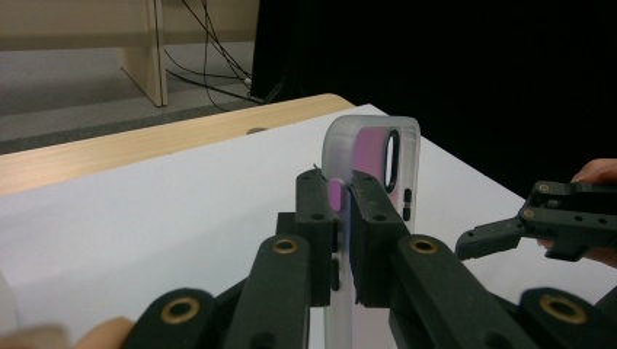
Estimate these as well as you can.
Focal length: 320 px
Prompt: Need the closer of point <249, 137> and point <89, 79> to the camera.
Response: Point <249, 137> is nearer the lens.

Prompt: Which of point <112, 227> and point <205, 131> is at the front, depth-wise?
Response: The nearer one is point <112, 227>.

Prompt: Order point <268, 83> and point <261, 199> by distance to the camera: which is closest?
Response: It's point <261, 199>.

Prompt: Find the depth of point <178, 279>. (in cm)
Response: It's 27 centimeters away.

